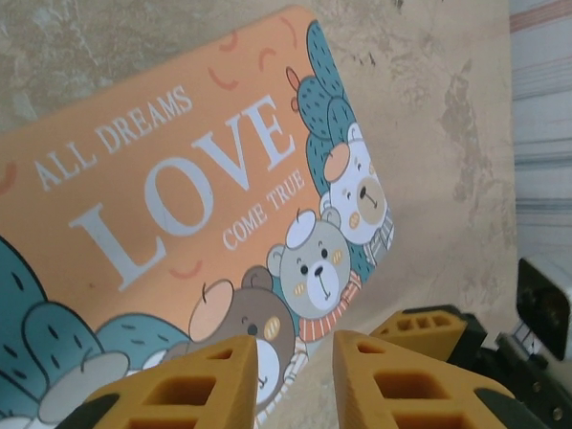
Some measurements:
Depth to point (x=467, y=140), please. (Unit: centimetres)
44.4 cm from the camera.
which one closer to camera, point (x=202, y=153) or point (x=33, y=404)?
It's point (x=33, y=404).
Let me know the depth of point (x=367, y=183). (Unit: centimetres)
About 18.7 cm.
